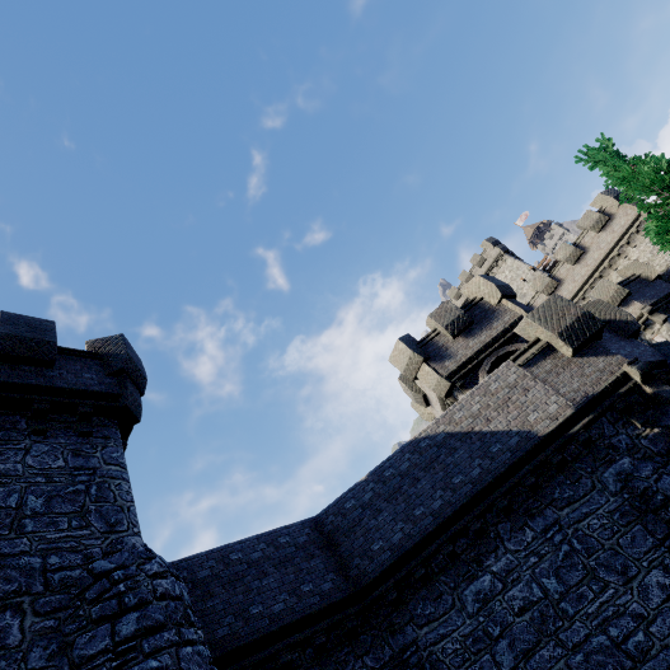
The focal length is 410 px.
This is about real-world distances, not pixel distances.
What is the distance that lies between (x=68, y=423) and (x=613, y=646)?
14.0 meters

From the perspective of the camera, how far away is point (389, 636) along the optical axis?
10691mm

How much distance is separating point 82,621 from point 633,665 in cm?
1134

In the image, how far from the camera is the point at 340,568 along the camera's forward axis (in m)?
11.6

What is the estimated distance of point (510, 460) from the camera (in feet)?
39.1

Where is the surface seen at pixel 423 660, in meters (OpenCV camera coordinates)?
(2.26, 8.33, 10.16)

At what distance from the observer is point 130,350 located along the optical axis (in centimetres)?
1290

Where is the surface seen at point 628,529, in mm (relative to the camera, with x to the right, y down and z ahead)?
(7388, 4941, 10414)

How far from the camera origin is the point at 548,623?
32.2ft

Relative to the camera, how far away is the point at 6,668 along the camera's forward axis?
5.62m

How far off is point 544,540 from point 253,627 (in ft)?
25.7

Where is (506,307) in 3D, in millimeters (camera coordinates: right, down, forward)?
(8303, -1286, 20246)

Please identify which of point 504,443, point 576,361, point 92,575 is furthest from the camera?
point 576,361

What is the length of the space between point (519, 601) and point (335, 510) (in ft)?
17.9

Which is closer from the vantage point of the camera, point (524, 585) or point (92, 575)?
point (92, 575)

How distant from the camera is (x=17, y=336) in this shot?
10.5 meters

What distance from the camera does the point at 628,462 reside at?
1132 centimetres

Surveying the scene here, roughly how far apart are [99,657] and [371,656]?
23.2ft

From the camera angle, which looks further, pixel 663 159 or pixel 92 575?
pixel 663 159

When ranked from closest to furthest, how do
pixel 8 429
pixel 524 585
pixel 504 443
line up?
pixel 8 429 < pixel 524 585 < pixel 504 443

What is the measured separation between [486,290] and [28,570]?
20.2m

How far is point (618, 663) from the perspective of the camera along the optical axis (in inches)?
355

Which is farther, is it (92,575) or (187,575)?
(187,575)
